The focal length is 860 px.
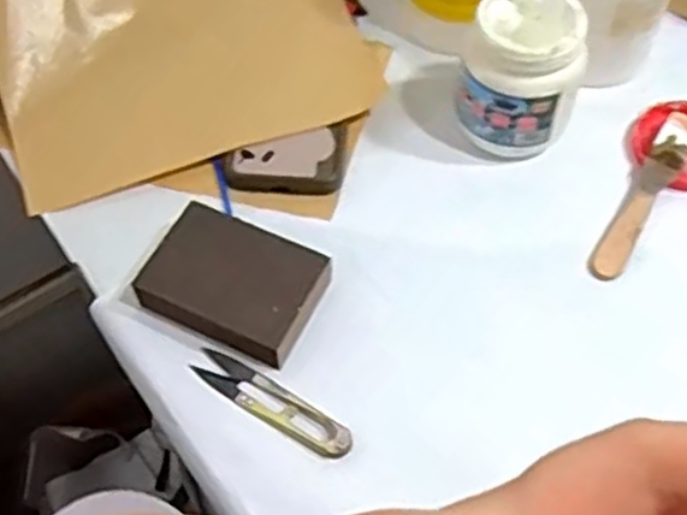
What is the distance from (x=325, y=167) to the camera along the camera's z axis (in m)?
0.561

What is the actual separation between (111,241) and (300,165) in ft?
0.427

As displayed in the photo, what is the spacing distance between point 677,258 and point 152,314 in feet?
1.055

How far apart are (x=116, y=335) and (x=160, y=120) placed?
16.4cm

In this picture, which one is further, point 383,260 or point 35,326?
point 35,326

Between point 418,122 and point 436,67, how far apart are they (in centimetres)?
6.8

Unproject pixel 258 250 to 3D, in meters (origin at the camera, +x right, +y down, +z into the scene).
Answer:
(-0.051, -0.004, 0.506)

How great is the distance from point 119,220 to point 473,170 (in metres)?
0.232

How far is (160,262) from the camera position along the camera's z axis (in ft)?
1.663

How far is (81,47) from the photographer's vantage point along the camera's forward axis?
58.0 centimetres

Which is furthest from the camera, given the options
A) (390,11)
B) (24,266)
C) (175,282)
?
(24,266)

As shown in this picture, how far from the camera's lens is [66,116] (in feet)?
1.888

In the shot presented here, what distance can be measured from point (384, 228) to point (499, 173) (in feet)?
0.294

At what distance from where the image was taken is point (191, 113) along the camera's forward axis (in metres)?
0.599

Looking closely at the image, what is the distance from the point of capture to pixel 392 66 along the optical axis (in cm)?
61.8

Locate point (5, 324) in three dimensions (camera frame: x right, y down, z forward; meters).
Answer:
(-0.357, 0.070, 0.902)

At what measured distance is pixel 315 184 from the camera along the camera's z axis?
0.561 metres

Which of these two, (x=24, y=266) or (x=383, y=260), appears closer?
(x=383, y=260)

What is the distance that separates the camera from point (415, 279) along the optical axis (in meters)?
0.526

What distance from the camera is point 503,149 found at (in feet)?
1.875

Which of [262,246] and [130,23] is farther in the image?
[130,23]

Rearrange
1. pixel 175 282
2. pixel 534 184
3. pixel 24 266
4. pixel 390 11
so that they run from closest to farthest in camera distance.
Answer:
pixel 175 282 → pixel 534 184 → pixel 390 11 → pixel 24 266

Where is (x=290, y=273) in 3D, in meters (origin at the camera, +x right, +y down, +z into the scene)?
(-0.031, 0.009, 0.495)
